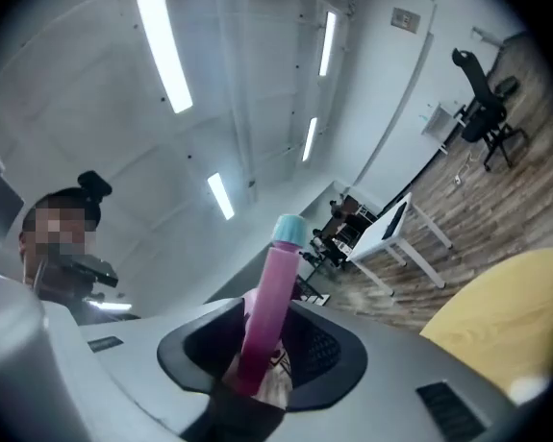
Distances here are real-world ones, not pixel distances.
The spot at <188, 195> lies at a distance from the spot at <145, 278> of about 267 centimeters.
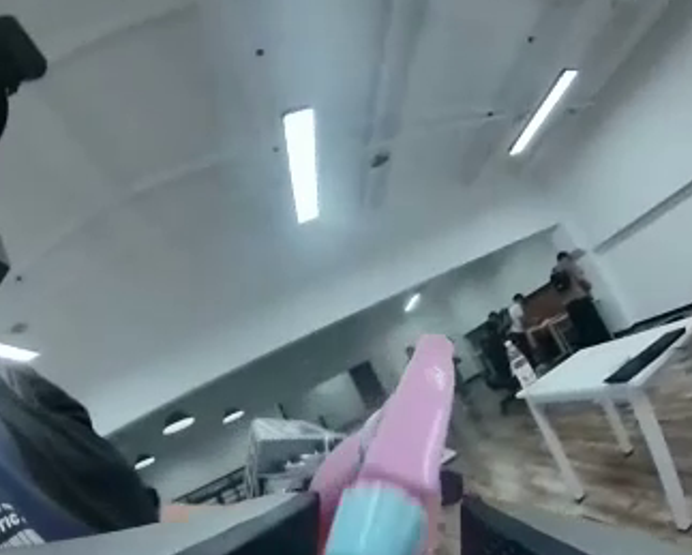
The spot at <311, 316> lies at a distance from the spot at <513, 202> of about 385 centimeters.
